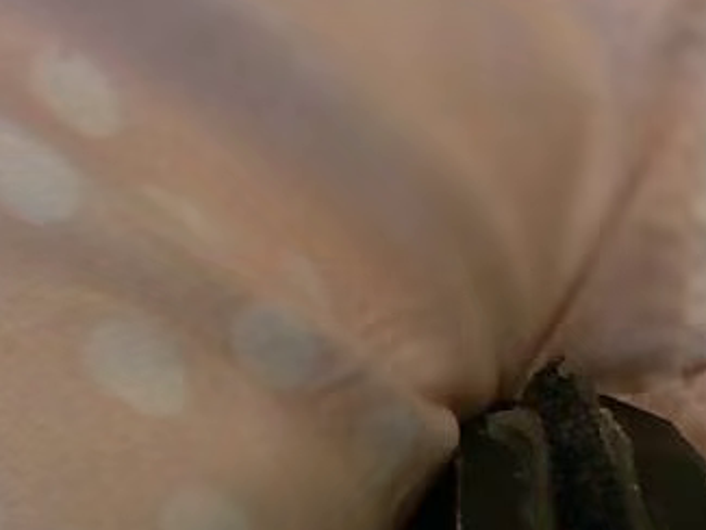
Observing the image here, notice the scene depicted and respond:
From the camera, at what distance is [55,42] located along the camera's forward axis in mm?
77

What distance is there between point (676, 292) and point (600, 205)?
13mm

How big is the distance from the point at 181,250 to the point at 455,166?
0.031 m

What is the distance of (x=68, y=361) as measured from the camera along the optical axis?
2.42 inches

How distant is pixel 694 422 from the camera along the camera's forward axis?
0.296 ft

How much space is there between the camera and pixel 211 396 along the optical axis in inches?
2.53

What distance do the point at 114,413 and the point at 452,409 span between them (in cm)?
3.3

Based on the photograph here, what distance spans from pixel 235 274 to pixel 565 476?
0.031 m

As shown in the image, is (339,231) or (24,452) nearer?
(24,452)

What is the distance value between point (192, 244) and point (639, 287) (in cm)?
5.0

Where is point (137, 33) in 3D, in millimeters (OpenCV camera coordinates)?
(-18, -19, 79)

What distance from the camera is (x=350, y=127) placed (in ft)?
0.272

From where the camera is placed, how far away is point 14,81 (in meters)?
0.073

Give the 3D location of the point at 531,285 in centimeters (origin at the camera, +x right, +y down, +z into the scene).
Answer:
(1.8, 0.2, 9.0)

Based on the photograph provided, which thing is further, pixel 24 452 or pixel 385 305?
pixel 385 305

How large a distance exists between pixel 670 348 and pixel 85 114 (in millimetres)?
63

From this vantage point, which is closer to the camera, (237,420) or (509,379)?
(237,420)

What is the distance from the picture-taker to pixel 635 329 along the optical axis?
9.3 cm

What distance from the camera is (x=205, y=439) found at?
0.062 m

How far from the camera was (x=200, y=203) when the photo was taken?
0.073 meters

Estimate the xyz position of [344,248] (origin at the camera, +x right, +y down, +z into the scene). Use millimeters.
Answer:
(-1, -1, 79)
